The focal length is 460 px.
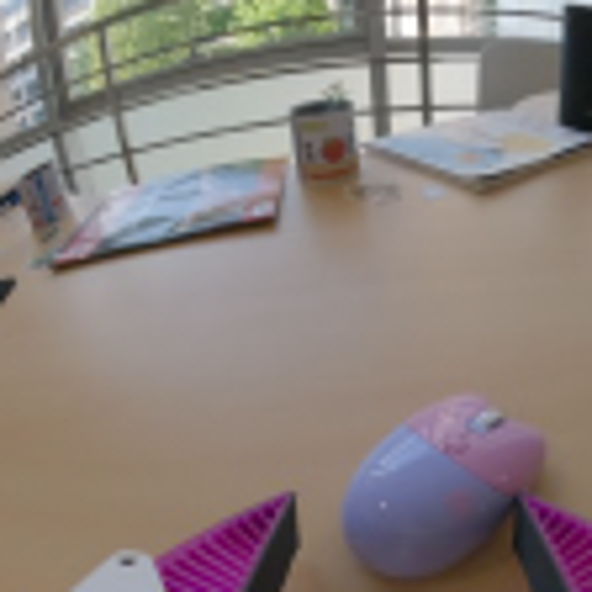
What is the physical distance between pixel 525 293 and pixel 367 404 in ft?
0.482

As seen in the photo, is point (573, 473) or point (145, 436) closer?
point (573, 473)

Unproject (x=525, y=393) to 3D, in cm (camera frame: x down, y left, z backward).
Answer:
(5.4, -12.6, -23.1)

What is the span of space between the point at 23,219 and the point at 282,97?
1.326 meters

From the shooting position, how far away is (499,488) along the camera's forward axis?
153mm

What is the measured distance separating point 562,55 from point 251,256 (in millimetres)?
564

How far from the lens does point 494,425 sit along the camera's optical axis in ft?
0.566

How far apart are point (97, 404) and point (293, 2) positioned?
1.765m

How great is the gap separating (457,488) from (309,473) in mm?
89

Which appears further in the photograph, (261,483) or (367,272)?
(367,272)

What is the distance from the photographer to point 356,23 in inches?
63.33

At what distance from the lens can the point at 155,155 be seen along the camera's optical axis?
1.961 m

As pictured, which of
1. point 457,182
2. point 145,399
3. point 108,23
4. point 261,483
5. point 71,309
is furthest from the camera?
point 108,23

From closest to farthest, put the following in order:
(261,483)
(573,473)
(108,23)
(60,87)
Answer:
(573,473) < (261,483) < (108,23) < (60,87)

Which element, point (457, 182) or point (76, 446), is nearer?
point (76, 446)

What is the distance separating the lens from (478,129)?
58.2 cm

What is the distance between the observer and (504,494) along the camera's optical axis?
15.3cm

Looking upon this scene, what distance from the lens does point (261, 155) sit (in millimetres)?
1919

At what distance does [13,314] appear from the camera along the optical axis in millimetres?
430

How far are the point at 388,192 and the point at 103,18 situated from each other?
6.005ft

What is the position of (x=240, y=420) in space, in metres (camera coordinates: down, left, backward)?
(0.070, 0.034, -0.260)

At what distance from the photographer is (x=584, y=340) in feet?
0.824

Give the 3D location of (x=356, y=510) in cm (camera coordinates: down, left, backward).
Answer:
(8.1, -2.0, -16.2)
